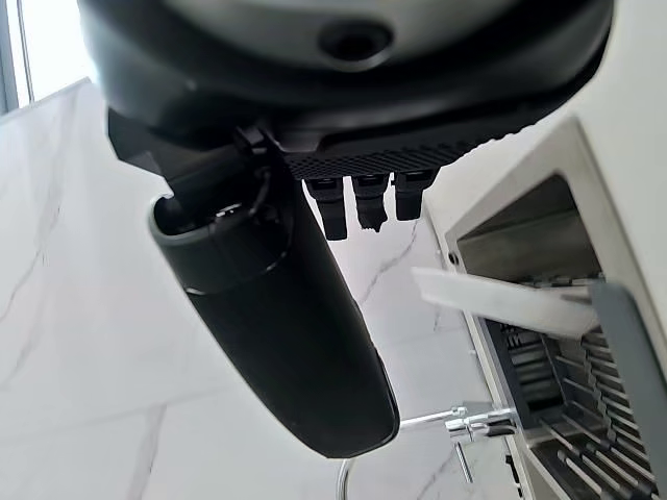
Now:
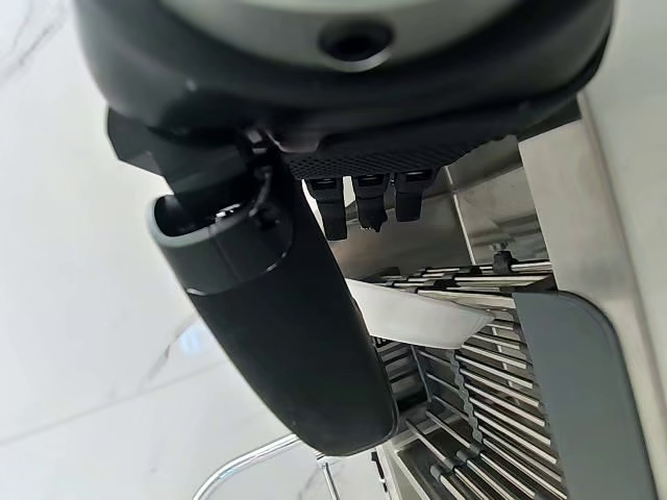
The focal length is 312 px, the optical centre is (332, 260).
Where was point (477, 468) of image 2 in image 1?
[606, 457]
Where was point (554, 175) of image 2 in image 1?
[593, 210]
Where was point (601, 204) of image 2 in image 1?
[615, 227]
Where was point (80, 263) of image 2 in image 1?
hidden
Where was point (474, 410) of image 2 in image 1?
[608, 410]
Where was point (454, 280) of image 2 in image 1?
[572, 283]
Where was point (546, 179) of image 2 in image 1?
[590, 212]
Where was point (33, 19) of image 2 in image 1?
hidden
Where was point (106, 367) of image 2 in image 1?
hidden
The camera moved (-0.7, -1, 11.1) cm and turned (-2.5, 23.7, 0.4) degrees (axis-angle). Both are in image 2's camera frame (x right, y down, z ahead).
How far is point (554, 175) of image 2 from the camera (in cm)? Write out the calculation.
Same point in image 1: (593, 210)
Lens distortion: small
Without the rotation = (593, 210) rotated by (2.5, -23.7, -0.4) degrees = (423, 206)
Shift in x = 423 - 554 = -131 px
Pixels from centre = 423 - 332 = 91 px
Depth = (focal length * move right - pixels from centre * move ahead) / shift = (312 * (-0.7) - 91 * 11.1) / (-131) = (-218.4 - 1010.1) / (-131) = -1228.5 / (-131) = 9.4 cm
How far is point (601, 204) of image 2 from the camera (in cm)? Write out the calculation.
Same point in image 1: (615, 227)
Lens distortion: small
Without the rotation = (615, 227) rotated by (2.5, -23.7, -0.4) degrees = (437, 221)
Shift in x = 437 - 601 = -164 px
Pixels from centre = 437 - 332 = 105 px
Depth = (focal length * move right - pixels from centre * move ahead) / shift = (312 * (-0.7) - 105 * 11.1) / (-164) = (-218.4 - 1165.5) / (-164) = -1383.9 / (-164) = 8.4 cm
